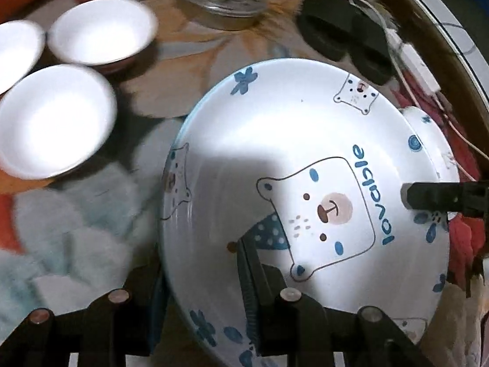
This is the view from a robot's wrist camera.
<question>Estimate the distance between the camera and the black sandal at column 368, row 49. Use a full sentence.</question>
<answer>Judging by eye, the black sandal at column 368, row 49 is 37.1 cm from the camera.</answer>
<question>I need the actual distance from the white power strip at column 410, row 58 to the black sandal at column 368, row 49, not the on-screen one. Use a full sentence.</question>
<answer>The white power strip at column 410, row 58 and the black sandal at column 368, row 49 are 19.8 cm apart.</answer>
